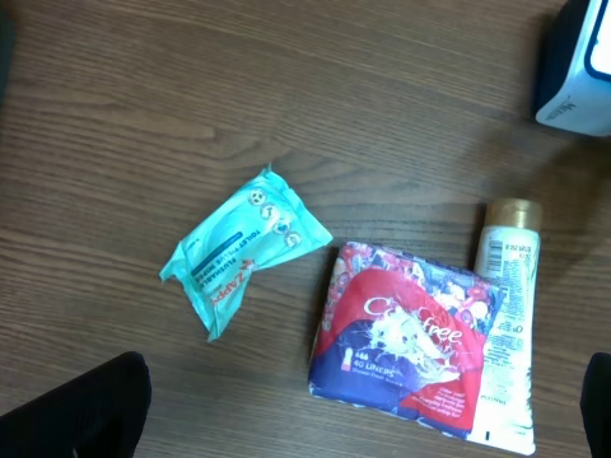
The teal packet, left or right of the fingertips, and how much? 0.076 metres left
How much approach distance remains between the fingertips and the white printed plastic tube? 0.233 metres
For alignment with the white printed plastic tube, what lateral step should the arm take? 0.127 metres right
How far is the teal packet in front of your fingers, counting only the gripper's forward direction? 0.226 metres
